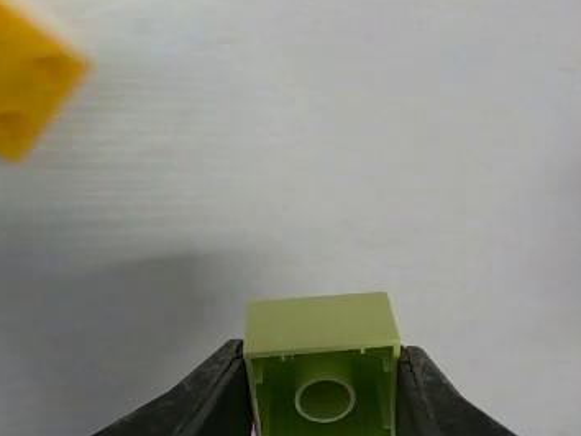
Q1. Find which of the spot at pixel [243, 125] and the spot at pixel [17, 69] lies farther from the camera. Use a full sentence.
A1. Measured from the camera, the farther of the spot at pixel [243, 125] and the spot at pixel [17, 69] is the spot at pixel [243, 125].

Q2. Find which of the spot at pixel [102, 31] and the spot at pixel [107, 358] lies farther from the camera. Use a full sentence.
A2. Measured from the camera, the farther of the spot at pixel [102, 31] and the spot at pixel [107, 358] is the spot at pixel [107, 358].

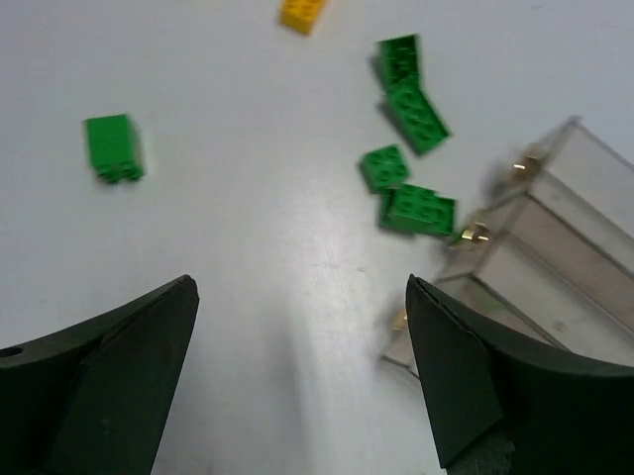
Q3. Find which of the spot at pixel [139, 439] and the spot at pixel [536, 271] lies farther from the camera. Use a full sentence.
A3. Measured from the camera, the farther of the spot at pixel [139, 439] and the spot at pixel [536, 271] is the spot at pixel [536, 271].

